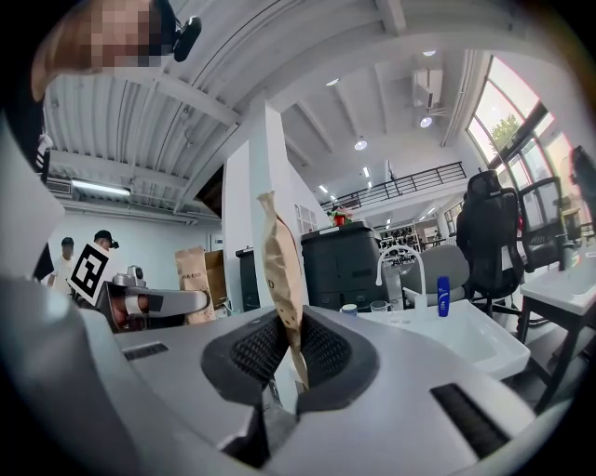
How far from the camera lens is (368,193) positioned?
5.822 meters

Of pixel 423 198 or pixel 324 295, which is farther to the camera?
pixel 423 198

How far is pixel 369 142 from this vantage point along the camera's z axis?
16.359 ft

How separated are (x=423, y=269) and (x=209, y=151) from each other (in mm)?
2443

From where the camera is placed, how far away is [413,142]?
4.214 metres

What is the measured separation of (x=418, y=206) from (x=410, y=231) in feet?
3.714

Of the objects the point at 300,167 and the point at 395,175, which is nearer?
the point at 395,175

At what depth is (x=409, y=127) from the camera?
3997 millimetres

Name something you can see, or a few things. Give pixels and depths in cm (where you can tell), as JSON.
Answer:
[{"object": "blue cup", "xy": [349, 310], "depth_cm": 61.9}, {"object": "bottle", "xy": [443, 295]}]

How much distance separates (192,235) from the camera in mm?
3587

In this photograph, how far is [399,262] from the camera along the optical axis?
4733 mm

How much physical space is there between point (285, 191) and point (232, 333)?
974mm

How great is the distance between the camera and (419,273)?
656 mm

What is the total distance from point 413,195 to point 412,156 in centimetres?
166.4

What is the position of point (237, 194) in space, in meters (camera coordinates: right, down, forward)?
(-0.825, -0.567, 1.832)

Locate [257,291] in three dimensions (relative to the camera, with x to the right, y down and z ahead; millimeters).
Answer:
(-367, 519, 1220)

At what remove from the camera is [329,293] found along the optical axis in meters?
0.893

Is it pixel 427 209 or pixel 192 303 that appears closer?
pixel 192 303
